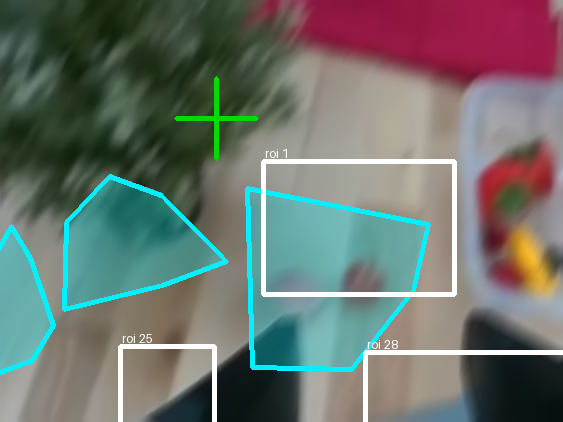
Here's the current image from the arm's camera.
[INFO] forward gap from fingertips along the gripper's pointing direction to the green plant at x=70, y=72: 0.123m
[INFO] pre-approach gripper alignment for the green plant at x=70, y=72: left by 0.107m / up by 0.044m
